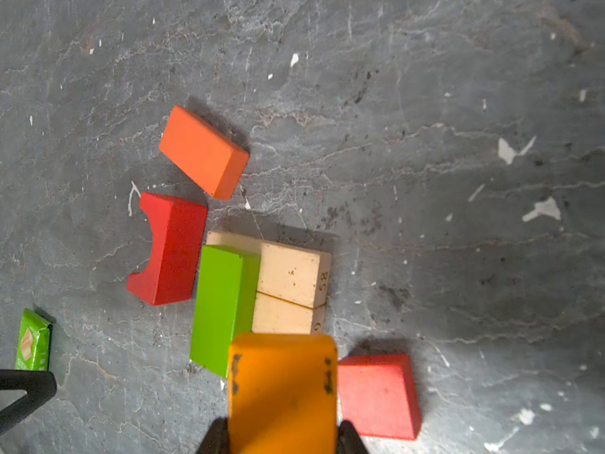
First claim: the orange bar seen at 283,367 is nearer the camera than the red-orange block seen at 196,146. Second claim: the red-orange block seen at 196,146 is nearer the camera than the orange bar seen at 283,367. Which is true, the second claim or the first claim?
The first claim.
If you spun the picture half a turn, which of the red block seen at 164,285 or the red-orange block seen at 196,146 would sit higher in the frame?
The red block.
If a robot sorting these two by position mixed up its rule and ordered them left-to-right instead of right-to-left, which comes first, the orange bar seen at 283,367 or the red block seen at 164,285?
The red block.
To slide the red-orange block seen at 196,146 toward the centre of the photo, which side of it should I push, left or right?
Left.
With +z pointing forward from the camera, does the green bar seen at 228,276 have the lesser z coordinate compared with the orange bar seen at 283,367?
No.
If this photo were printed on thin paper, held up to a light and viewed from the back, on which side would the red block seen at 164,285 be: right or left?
Right.
